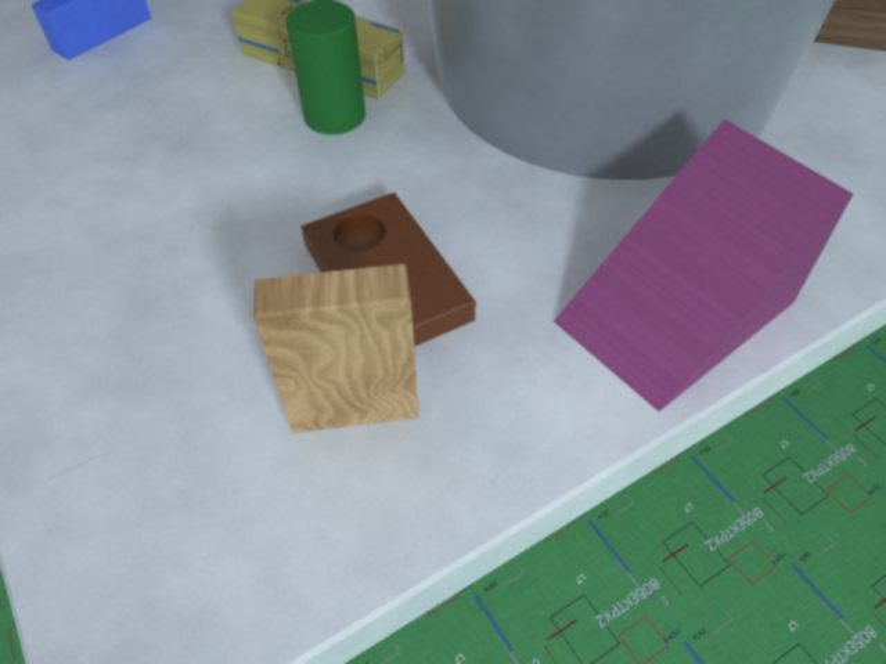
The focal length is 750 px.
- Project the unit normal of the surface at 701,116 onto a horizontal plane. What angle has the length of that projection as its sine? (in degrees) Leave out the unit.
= 84
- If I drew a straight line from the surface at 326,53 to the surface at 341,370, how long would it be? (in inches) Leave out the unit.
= 8
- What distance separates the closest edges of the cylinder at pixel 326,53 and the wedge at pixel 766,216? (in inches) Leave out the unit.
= 7
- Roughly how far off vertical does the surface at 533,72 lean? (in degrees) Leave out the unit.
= 6
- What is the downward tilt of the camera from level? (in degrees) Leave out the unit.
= 52
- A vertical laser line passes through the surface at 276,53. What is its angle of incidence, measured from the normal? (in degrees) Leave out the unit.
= 90
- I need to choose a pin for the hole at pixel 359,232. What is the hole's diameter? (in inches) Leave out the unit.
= 1
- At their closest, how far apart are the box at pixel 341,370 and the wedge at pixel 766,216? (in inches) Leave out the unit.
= 3
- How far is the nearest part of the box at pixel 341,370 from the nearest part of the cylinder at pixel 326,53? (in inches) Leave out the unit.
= 7
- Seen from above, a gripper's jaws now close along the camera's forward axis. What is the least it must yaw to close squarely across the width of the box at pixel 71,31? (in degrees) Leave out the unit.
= 50
